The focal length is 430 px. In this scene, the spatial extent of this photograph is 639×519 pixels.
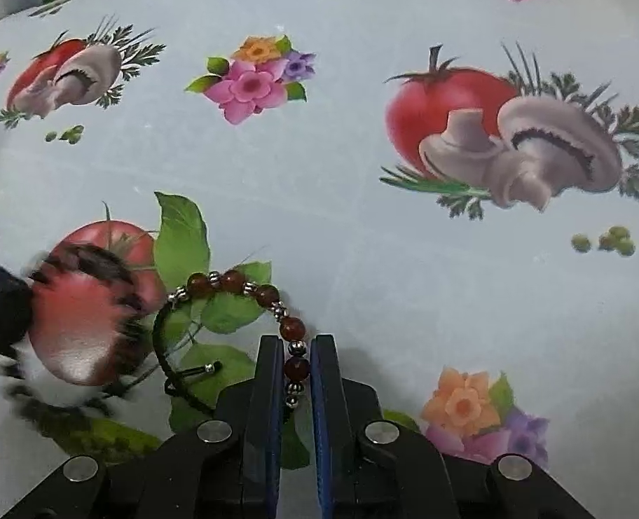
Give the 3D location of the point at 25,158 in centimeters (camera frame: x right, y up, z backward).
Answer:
(-15.2, 5.1, -18.1)

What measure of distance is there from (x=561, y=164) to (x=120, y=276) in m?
0.171

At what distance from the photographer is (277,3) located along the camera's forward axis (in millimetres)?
202

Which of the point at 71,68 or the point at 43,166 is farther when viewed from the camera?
the point at 71,68

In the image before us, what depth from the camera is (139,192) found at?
16.4 centimetres

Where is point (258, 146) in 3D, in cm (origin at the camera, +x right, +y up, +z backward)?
(-2.4, 4.5, -16.6)

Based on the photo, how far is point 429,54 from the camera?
17.6 centimetres

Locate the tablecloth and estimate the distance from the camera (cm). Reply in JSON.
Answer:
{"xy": [434, 260], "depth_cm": 13.9}

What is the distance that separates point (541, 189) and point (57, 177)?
207mm

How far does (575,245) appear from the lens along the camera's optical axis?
0.422ft

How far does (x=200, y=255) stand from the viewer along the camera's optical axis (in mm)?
150

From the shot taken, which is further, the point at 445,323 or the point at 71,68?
the point at 71,68

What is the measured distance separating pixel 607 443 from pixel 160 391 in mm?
142

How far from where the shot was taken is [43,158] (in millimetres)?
179

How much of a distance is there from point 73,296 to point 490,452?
15.5cm

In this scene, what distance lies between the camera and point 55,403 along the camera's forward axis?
0.130 m

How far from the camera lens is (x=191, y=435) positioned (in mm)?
77

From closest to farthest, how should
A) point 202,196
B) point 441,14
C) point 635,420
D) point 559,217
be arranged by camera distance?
point 635,420, point 559,217, point 202,196, point 441,14

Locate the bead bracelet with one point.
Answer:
(268, 296)
